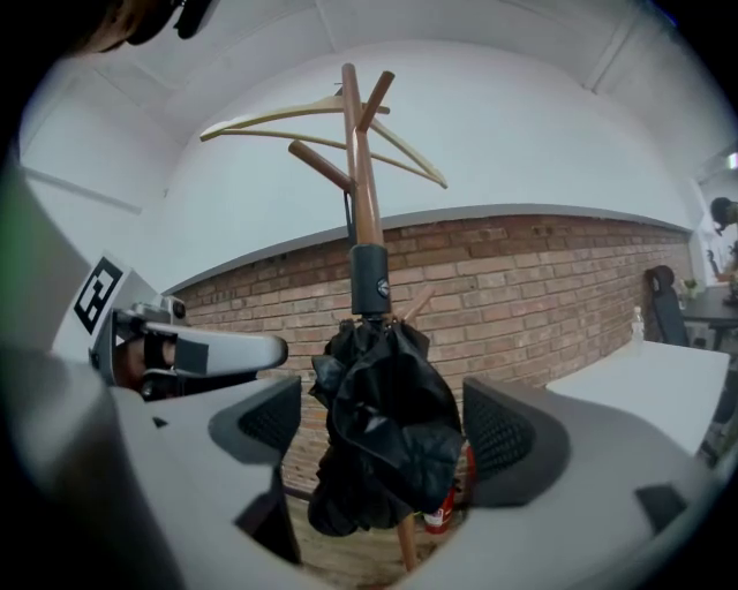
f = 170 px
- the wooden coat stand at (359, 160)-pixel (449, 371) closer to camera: the wooden coat stand at (359, 160)
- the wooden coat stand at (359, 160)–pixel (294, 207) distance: 473 mm
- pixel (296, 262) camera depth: 701 mm
